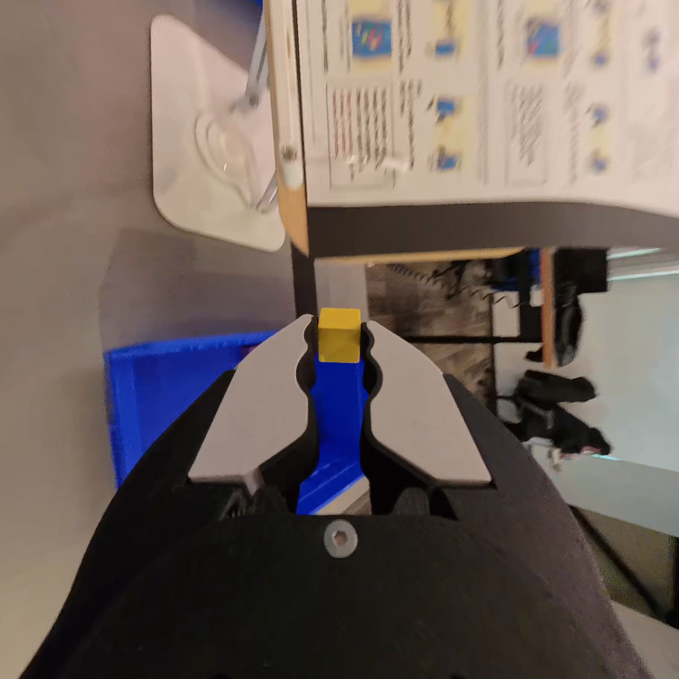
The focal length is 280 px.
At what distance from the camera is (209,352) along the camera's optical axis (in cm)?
34.0

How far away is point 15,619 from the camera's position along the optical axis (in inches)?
8.90

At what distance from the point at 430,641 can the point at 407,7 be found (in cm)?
36.1

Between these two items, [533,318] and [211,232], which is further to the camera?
[533,318]

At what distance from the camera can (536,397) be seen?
3.278 m

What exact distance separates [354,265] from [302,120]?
1.083ft

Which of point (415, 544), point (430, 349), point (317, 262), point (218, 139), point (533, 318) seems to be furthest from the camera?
point (430, 349)

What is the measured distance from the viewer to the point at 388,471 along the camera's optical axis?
7.0 cm

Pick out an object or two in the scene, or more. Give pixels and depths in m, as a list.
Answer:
- blue box (165, 396): 0.305 m
- yellow cube (338, 340): 0.133 m

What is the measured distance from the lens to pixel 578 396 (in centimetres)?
320.0

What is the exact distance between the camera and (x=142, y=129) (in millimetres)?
292

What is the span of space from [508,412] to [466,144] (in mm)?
4730

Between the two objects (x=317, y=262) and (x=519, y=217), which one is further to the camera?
(x=317, y=262)

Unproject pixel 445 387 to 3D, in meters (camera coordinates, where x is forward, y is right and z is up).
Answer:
(0.089, 0.033, -0.015)

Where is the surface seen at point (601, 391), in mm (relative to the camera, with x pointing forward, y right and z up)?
(3438, 3157, -630)

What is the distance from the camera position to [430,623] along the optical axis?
0.135ft

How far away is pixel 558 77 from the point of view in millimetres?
238

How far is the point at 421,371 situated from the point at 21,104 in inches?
14.69
